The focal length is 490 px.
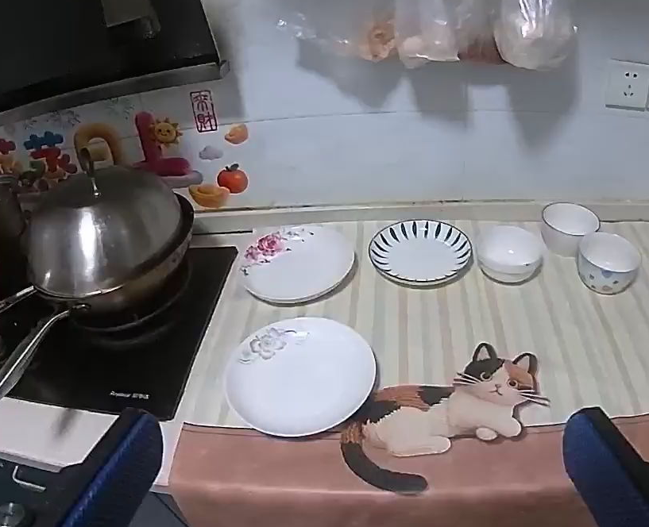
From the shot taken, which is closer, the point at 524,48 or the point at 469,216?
the point at 524,48

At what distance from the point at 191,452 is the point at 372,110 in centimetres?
62.4

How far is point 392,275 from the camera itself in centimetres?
82.7

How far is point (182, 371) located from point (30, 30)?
1.837 ft

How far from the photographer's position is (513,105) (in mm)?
786

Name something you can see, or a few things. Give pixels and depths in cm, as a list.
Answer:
- striped cloth (637,357): 61.7 cm

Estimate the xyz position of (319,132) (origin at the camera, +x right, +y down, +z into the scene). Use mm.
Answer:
(-10, -237, 867)

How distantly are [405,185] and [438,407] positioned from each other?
457 mm

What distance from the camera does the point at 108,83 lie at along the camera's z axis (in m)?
0.74

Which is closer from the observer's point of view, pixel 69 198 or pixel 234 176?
pixel 69 198

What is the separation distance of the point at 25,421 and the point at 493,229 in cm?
90.2

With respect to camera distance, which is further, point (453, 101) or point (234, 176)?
point (234, 176)

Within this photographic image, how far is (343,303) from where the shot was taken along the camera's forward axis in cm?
79.6

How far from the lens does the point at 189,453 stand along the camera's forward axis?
1.963ft

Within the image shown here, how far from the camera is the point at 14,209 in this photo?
819 millimetres

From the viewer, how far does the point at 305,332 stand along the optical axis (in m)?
0.75

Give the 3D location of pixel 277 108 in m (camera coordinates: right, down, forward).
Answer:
(-0.086, -0.277, 0.842)

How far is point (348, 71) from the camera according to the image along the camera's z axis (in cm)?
78.5
